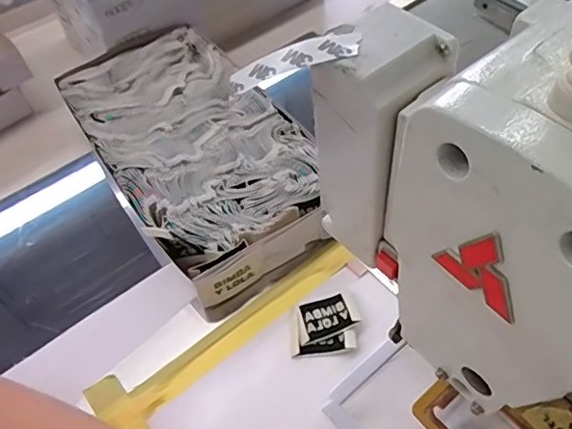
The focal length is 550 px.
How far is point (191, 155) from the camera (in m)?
0.497
